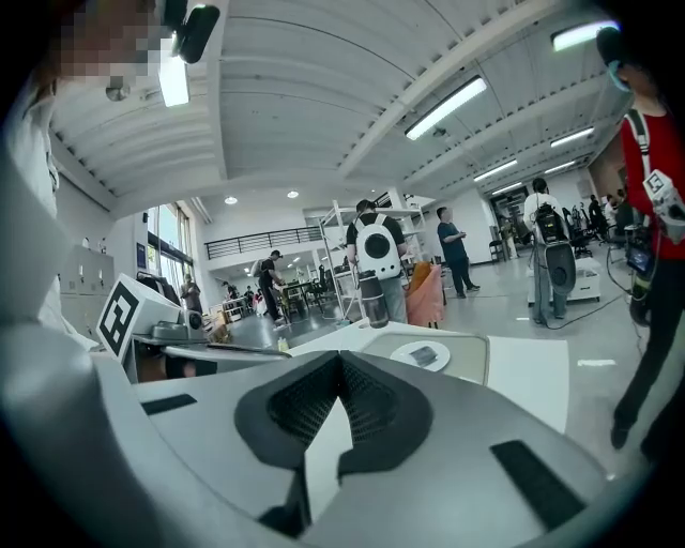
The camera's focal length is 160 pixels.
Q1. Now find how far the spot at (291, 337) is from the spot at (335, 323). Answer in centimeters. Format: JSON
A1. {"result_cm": 75.5}

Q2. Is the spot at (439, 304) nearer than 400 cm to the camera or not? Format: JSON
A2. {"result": true}

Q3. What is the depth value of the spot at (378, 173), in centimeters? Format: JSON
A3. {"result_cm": 323.6}

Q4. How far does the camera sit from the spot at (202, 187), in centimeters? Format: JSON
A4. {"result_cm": 167.2}

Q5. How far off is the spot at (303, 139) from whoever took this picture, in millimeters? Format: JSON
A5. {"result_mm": 1860}

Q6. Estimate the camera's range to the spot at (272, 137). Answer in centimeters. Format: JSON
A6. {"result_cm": 165.0}

